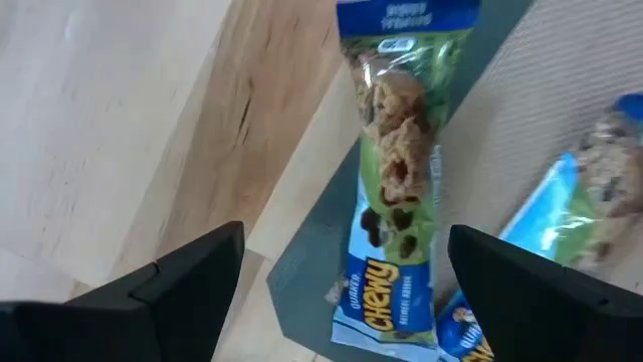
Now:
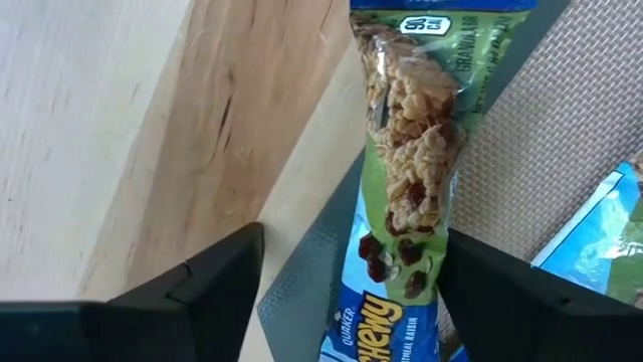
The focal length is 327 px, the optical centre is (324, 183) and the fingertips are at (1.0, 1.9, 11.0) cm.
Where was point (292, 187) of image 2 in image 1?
[299, 173]
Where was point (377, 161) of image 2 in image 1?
[371, 150]
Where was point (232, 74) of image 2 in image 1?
[251, 81]
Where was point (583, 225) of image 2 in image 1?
[537, 203]
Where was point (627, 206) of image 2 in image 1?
[569, 187]
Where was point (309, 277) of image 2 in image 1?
[313, 249]
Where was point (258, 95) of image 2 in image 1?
[271, 98]
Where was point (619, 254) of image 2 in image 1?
[565, 227]
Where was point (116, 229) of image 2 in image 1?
[150, 209]
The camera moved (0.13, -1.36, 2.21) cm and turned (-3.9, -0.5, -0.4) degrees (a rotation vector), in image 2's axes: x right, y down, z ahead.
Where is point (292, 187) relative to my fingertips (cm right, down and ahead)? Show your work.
Match in image 1: (299, 173)
Lens distortion: small
Without the rotation = (299, 173) rotated by (3.9, 0.5, 0.4) degrees = (302, 150)
Parallax in y = 150 − 187 = -37 px
Pixels from centre = 150 − 183 = -33 px
Depth = (focal length × move down − pixels from centre × move ahead) / parallax = (327 × (-1.36) − (-33) × 2.21) / (-37) = (-444.72 − (-72.93)) / (-37) = -371.79 / (-37) = 10.0 cm
Right of the camera = (x − centre x) × depth / focal length = (292 − 324) × 10.0 / 327 = -1.0 cm
Down from the camera = (y − centre y) × depth / focal length = (187 − 183) × 10.0 / 327 = 0.1 cm
From the fingertips = (right, down, depth) − fingertips = (-1.0, 0.1, 10.0) − (1.0, 1.9, 11.0) = (-2.0, -1.8, -1.0) cm
Is that point where the fingertips would close? no
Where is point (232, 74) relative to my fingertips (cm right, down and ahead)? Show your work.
Match in image 1: (251, 81)
Lens distortion: small
Without the rotation = (251, 81) rotated by (3.9, 0.5, 0.4) degrees = (253, 56)
Parallax in x = 253 − 232 = 21 px
Pixels from centre = 253 − 324 = -71 px
Depth = (focal length × move right − pixels from centre × move ahead) / parallax = (327 × 0.13 − (-71) × 2.21) / 21 = (42.51 − (-156.91)) / 21 = 199.42 / 21 = 9.5 cm
Right of the camera = (x − centre x) × depth / focal length = (232 − 324) × 9.5 / 327 = -2.7 cm
Down from the camera = (y − centre y) × depth / focal length = (74 − 183) × 9.5 / 327 = -3.2 cm
From the fingertips = (right, down, depth) − fingertips = (-2.7, -3.2, 9.5) − (1.0, 1.9, 11.0) = (-3.7, -5.1, -1.5) cm
Is that point where the fingertips would close? no
